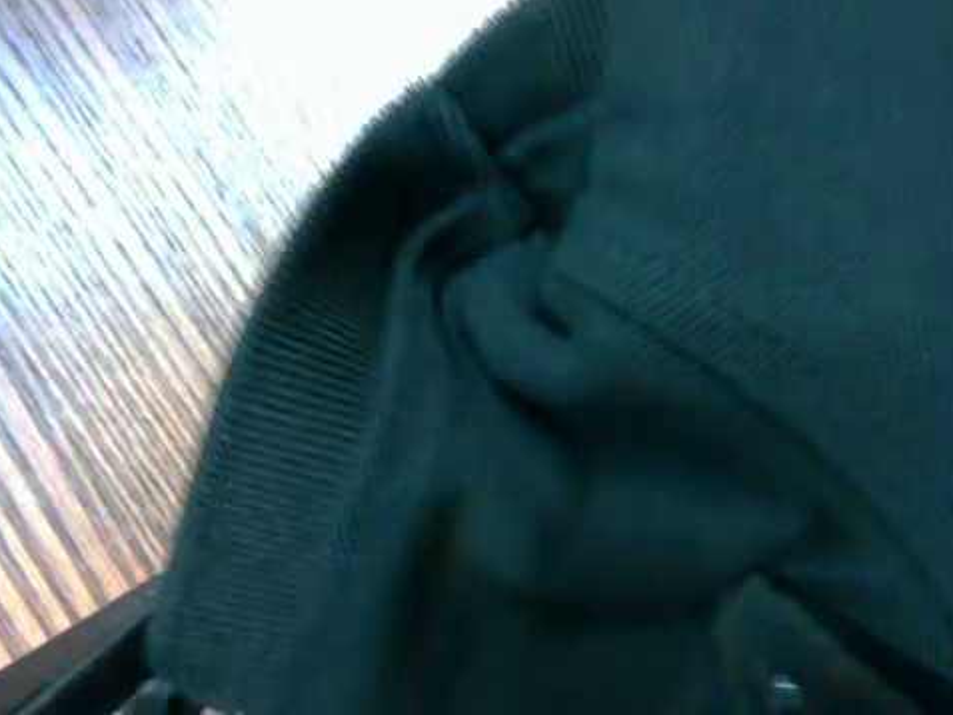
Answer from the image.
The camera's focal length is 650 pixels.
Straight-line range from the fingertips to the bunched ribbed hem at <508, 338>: 3.7 cm.
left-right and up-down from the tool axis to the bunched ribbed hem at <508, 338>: Right 0.4 cm; up 3.3 cm.
